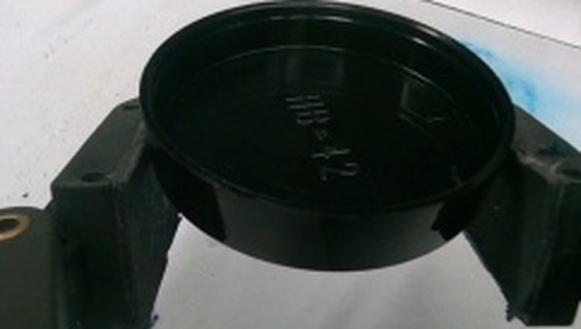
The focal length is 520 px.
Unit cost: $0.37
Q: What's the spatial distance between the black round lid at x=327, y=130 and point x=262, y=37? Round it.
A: 2 cm.
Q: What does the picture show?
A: A round, shiny black lid with raised markings sits between two dark gripper fingers above a white surface.
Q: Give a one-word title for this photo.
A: Lid
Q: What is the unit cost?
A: The unit cost is $0.37.
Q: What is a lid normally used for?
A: A lid is normally used to cover and close a container such as a jar.
